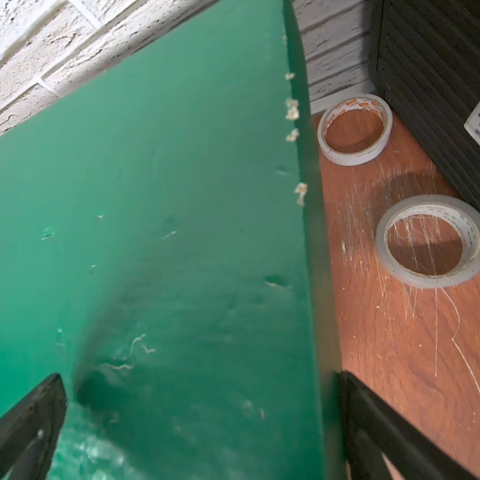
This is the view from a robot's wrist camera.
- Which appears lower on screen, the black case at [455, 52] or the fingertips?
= the fingertips
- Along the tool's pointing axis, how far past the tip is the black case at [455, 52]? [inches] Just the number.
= 7
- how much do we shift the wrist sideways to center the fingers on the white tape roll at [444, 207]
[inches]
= 10 to the right
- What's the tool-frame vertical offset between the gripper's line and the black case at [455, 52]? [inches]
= 4 up
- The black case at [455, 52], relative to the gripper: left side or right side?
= right
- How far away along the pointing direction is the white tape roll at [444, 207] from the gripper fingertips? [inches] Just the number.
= 9
